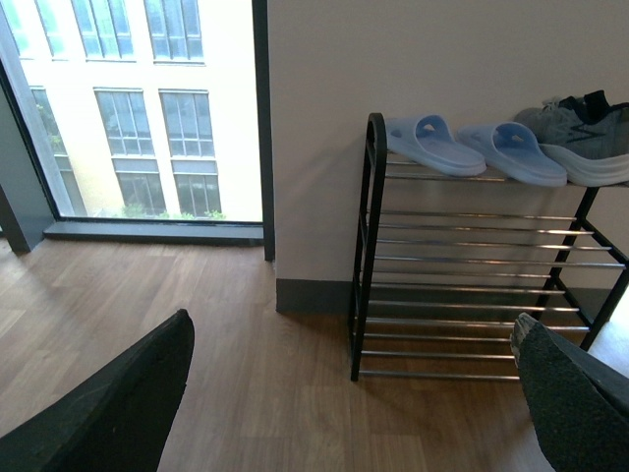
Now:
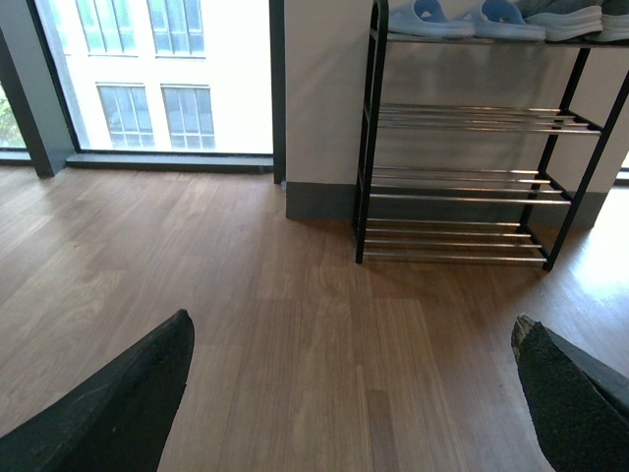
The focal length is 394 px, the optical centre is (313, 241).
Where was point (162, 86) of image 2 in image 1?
[160, 90]
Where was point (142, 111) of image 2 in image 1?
[139, 116]
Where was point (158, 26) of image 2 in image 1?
[155, 31]
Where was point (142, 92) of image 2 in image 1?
[139, 97]
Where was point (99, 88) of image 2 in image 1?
[97, 93]
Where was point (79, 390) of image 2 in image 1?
on the gripper
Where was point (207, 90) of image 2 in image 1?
[205, 95]
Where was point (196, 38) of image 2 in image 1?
[193, 44]
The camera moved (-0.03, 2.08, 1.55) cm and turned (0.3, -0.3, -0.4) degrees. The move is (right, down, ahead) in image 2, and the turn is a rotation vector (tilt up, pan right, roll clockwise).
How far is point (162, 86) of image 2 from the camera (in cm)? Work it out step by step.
In image 1: (160, 90)
Lens distortion: small
With the camera's turn undone = (160, 90) rotated by (-0.3, 0.3, 0.4) degrees = (164, 92)
Shift in y = 92 − 86 = 6 px, too small to triangulate
Estimated depth ≈ 158.5 cm
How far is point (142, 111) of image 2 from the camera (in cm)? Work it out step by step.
In image 1: (139, 116)
Lens distortion: small
With the camera's turn undone = (139, 116) rotated by (-0.3, 0.3, 0.4) degrees = (143, 117)
Shift in y = 117 − 111 = 6 px, too small to triangulate
Estimated depth ≈ 163.3 cm
